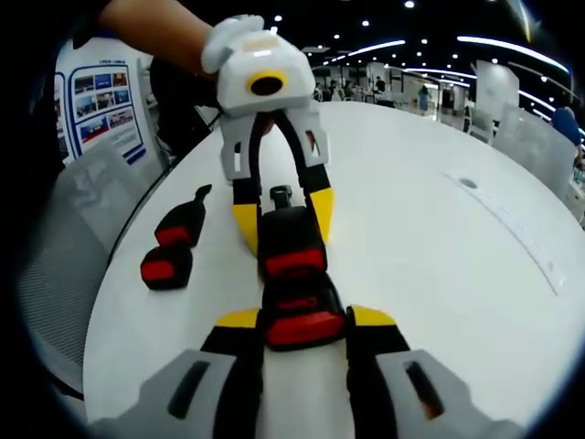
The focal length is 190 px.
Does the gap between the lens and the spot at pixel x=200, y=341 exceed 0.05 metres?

Yes

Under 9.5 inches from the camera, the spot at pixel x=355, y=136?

No

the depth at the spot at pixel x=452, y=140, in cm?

Roughly 45.7 centimetres

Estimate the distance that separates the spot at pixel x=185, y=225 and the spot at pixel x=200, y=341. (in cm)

Roughly 11.9 centimetres

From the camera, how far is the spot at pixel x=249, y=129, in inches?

Roughly 5.6 inches

